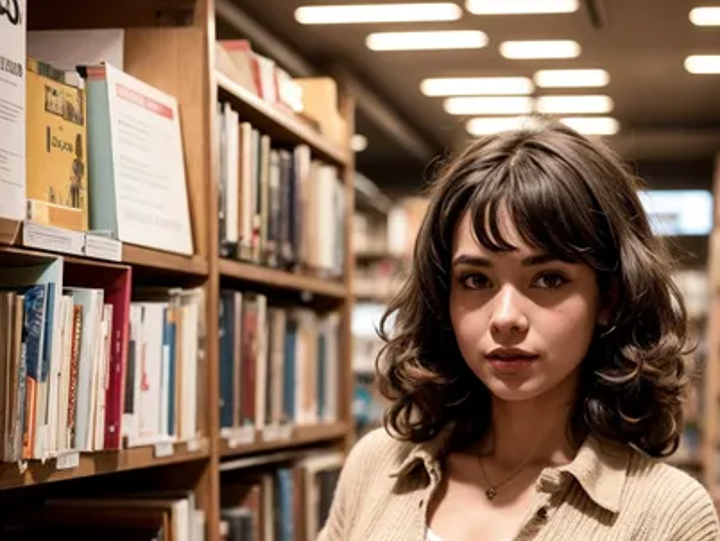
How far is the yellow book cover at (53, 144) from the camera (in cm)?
167.8
